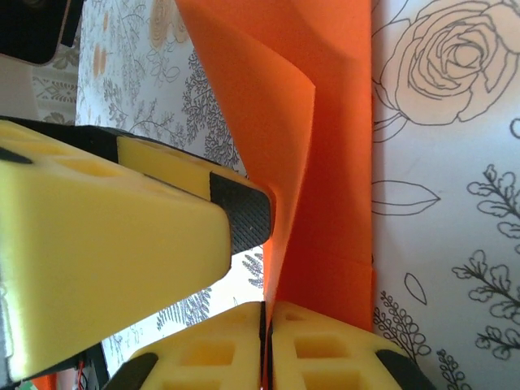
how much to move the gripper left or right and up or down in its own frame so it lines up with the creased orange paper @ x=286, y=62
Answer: Go 0.6 cm to the right and 6.7 cm up.
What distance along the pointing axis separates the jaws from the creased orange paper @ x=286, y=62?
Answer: Around 3.2 cm to go.
